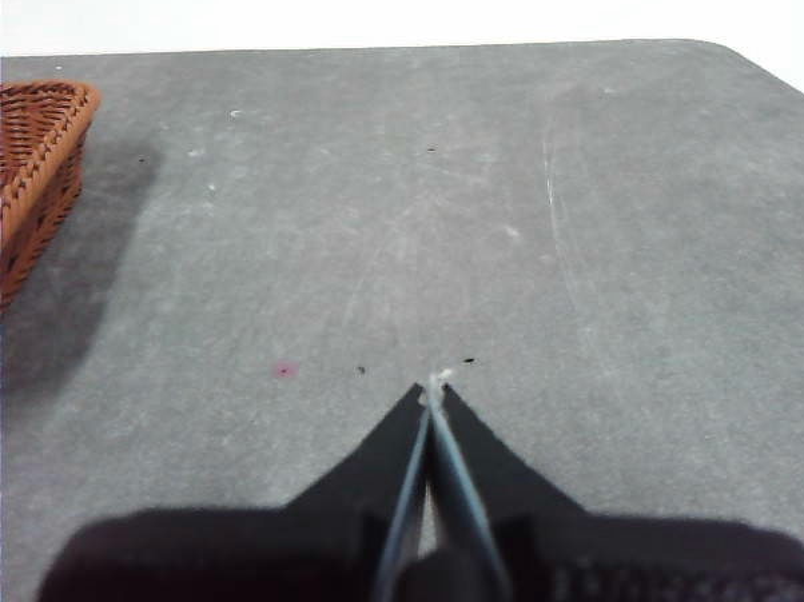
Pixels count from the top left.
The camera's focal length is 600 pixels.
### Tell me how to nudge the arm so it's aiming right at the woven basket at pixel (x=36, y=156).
You'd go 218 millimeters left and 16 millimeters up.

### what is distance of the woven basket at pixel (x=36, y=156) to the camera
The woven basket at pixel (x=36, y=156) sits about 330 millimeters away.

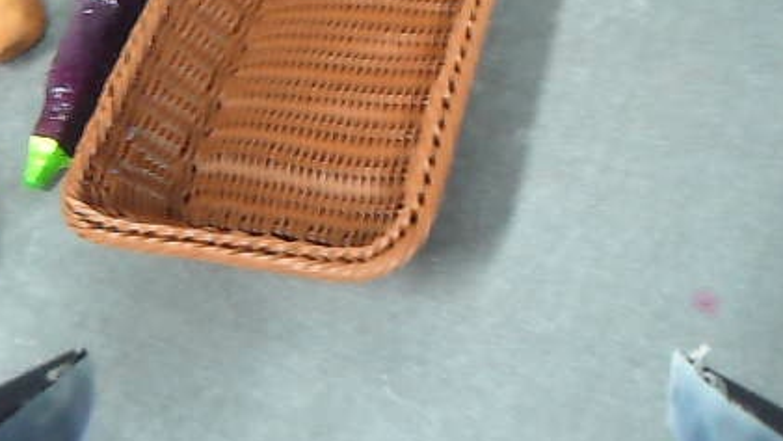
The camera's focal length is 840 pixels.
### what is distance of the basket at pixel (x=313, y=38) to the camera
The basket sits about 503 millimeters away.

